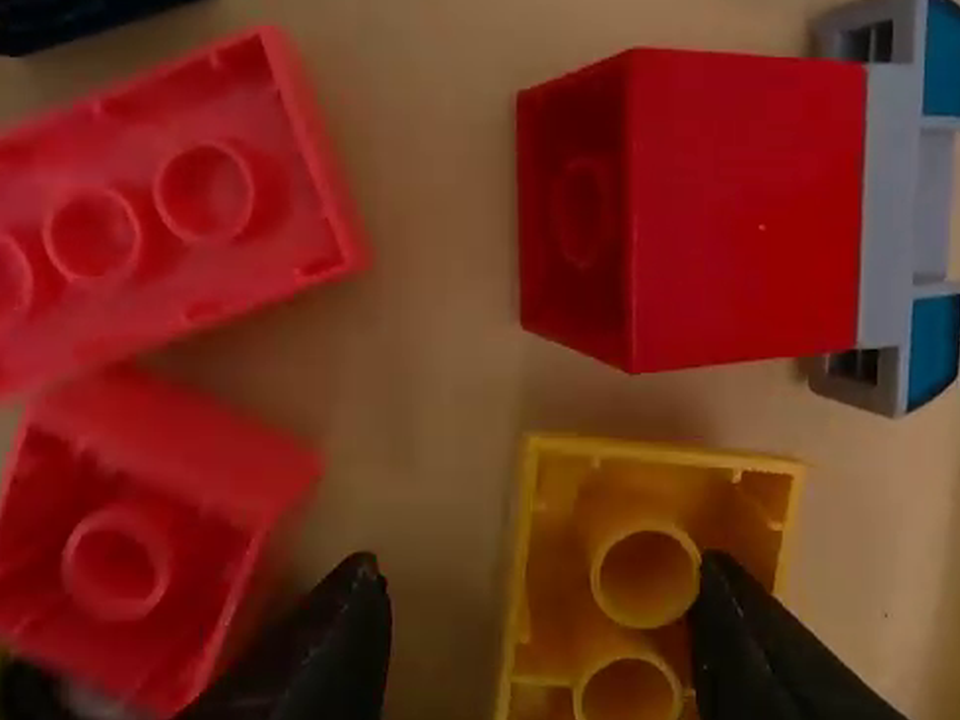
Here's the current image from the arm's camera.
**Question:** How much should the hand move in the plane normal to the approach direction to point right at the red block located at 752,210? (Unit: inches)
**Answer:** It's 1in right and 2in up.

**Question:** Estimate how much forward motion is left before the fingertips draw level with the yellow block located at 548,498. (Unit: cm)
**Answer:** 1cm ahead.

